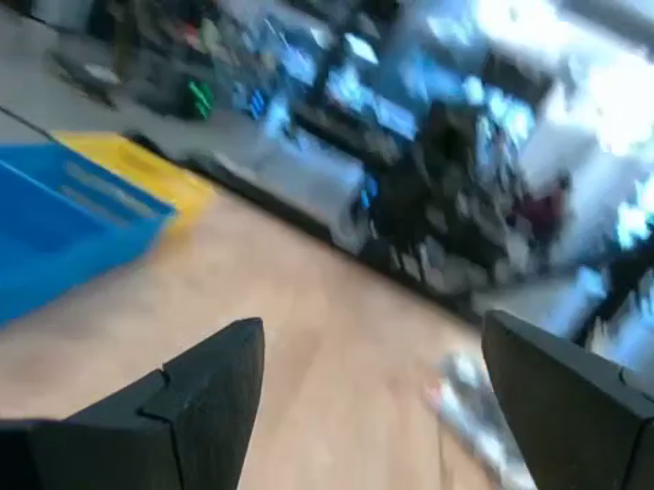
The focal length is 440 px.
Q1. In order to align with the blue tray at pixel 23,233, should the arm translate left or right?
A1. left

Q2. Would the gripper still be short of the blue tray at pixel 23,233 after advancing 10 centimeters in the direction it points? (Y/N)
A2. Y.

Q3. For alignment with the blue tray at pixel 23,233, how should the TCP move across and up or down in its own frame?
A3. 26.5 centimeters to the left, 5.5 centimeters down.

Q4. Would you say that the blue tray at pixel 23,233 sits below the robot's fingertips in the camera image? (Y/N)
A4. N.

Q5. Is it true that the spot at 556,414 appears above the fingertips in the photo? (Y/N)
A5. N.

